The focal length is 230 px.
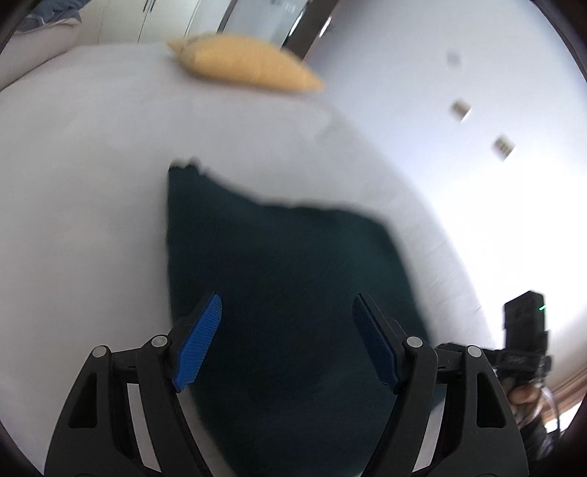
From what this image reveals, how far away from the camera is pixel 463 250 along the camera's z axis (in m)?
1.197

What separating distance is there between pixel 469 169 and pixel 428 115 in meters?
0.508

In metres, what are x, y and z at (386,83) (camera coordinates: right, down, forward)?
(0.852, -1.322, 1.487)

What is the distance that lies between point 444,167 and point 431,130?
0.957 feet

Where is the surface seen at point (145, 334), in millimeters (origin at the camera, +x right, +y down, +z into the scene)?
(-121, 83, 156)

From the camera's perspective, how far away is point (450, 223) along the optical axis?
1263mm

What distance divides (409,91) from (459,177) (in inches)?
31.08

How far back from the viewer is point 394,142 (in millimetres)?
1551

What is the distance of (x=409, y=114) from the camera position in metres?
1.394

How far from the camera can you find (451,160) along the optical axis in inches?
47.22

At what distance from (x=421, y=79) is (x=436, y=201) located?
0.990 m

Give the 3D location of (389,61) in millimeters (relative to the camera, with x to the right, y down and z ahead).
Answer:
(900, -1538, 1400)

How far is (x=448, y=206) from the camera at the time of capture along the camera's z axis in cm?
127.0

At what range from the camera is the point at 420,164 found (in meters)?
1.399

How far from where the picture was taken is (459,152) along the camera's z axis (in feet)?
3.727

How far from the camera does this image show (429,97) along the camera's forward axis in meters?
1.225
